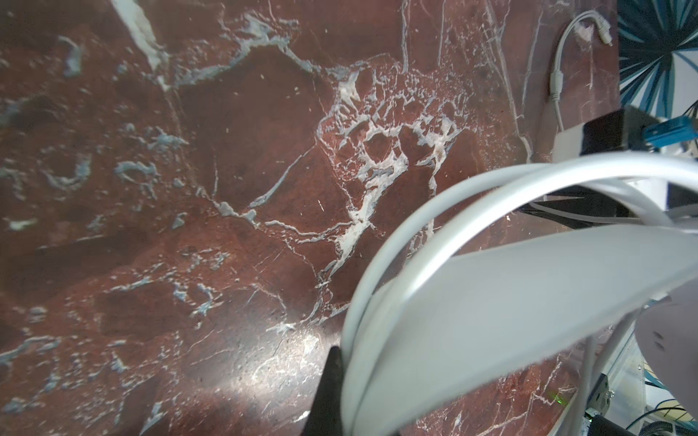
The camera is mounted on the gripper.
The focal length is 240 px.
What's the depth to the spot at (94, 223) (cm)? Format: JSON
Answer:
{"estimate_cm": 12.1}
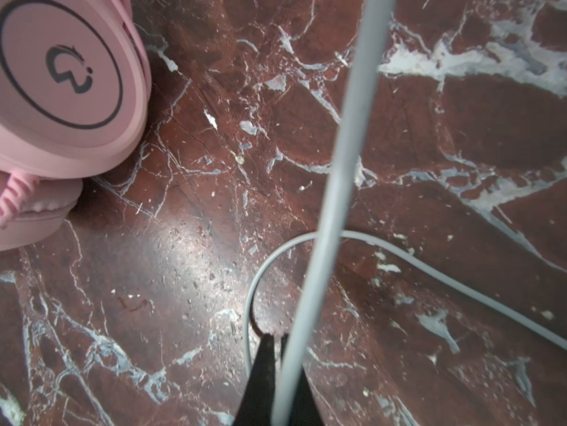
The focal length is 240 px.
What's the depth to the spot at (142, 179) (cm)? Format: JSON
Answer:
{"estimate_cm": 17.0}
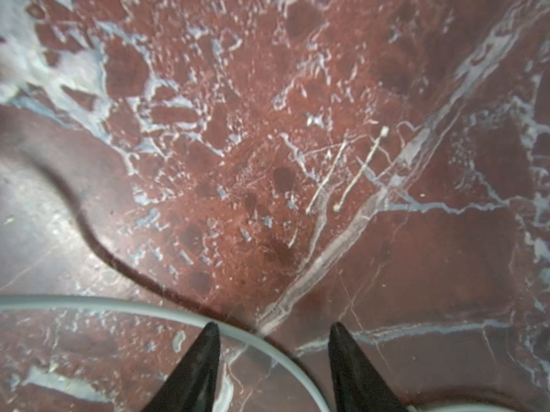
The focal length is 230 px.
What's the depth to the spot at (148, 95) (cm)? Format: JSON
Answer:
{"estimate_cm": 7.9}
